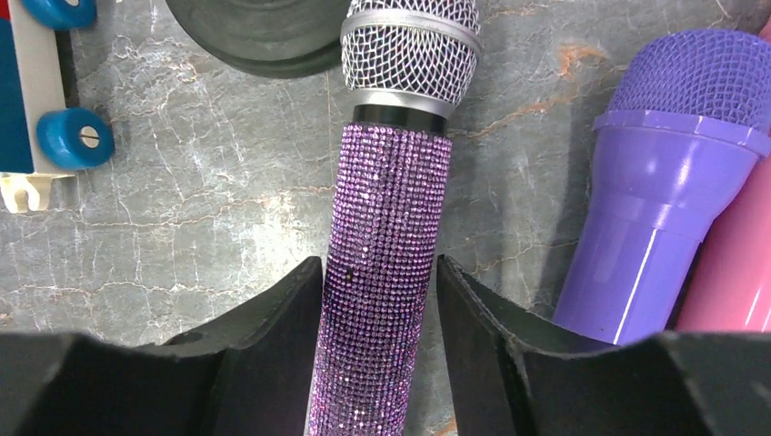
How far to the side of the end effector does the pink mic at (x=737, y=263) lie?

12.0 cm to the right

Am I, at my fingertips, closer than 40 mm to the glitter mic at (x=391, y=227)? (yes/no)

yes

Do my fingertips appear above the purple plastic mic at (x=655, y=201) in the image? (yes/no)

no

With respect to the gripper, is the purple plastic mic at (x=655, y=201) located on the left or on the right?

right

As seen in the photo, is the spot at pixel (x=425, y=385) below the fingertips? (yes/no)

yes

